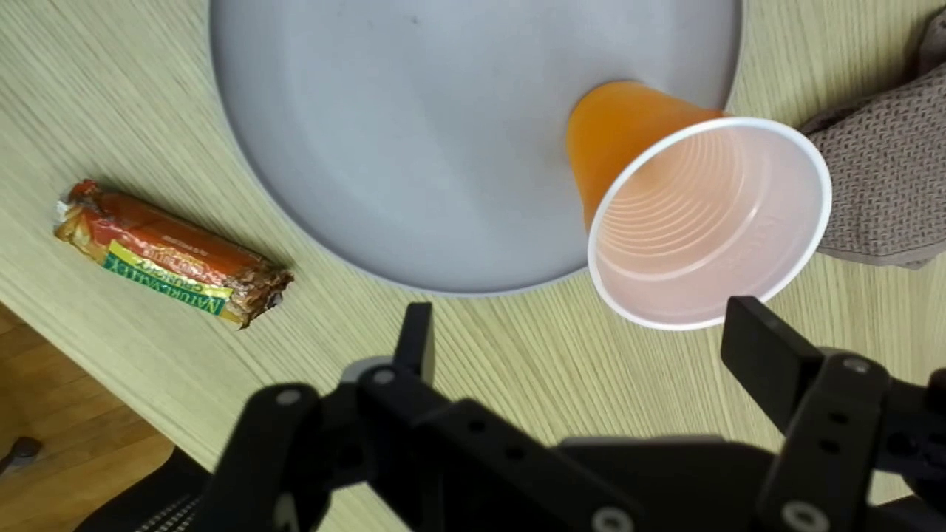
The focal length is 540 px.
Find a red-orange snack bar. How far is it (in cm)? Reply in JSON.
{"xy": [171, 247], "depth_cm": 29.8}
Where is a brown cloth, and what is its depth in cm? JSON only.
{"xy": [887, 170], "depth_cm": 30.7}
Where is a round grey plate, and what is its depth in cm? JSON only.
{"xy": [414, 162], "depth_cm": 30.8}
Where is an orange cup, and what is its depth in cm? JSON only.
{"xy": [635, 140], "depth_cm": 20.4}
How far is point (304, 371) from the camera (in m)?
0.39
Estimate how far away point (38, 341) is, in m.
1.26
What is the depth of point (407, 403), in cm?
10.7
